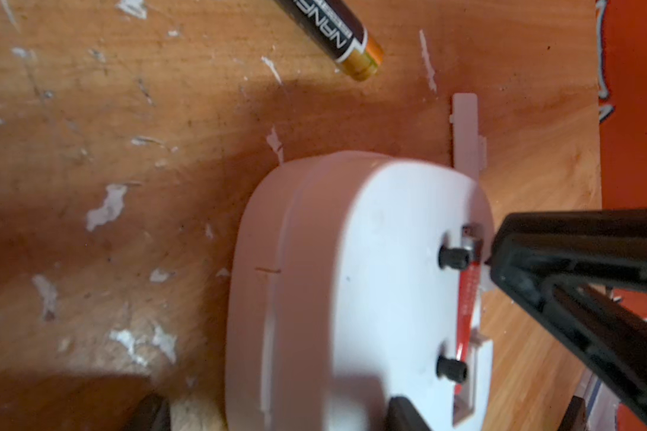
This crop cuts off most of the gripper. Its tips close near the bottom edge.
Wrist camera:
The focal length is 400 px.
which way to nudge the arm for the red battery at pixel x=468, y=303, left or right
To reach the red battery at pixel x=468, y=303, the hand has to go right.
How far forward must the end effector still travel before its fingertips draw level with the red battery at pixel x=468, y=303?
The approach-axis offset between the TCP and the red battery at pixel x=468, y=303 is 0.031 m.
